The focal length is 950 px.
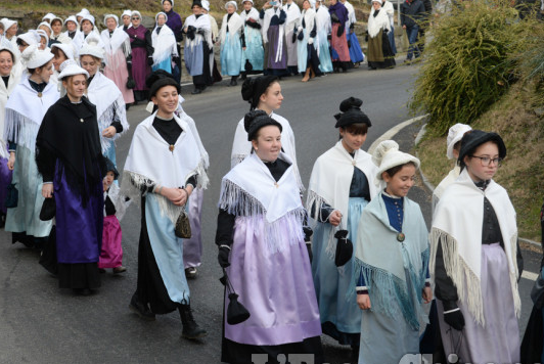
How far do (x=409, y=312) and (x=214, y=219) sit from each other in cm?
523

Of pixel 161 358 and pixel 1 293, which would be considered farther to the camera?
pixel 1 293

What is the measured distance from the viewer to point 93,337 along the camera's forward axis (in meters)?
7.67

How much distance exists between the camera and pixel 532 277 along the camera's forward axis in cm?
889

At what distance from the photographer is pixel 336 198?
7.18 m

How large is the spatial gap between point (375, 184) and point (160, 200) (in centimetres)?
215

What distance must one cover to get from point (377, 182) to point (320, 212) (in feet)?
2.73

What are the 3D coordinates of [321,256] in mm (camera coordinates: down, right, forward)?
(577, 386, 7363)

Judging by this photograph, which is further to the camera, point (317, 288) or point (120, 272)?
point (120, 272)

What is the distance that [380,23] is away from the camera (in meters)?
24.3

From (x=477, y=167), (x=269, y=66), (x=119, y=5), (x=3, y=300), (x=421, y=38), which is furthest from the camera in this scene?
(x=119, y=5)

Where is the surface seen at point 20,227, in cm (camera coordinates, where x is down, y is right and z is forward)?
(49, -273, 1026)

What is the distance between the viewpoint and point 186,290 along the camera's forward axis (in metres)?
7.69

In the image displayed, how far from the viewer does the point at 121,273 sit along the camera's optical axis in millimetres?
9409

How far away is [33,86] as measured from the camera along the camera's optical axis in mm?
10092

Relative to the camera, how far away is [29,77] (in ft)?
33.2

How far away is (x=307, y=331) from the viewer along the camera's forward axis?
6700 mm

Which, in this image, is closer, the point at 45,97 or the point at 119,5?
the point at 45,97

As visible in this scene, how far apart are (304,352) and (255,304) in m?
0.52

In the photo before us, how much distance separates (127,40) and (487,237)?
15.1 meters

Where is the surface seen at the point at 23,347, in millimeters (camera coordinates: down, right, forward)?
(1308, -1972, 7470)

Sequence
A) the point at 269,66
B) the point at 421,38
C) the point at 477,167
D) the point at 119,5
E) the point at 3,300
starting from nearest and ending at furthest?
1. the point at 477,167
2. the point at 3,300
3. the point at 421,38
4. the point at 269,66
5. the point at 119,5

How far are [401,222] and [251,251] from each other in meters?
1.08
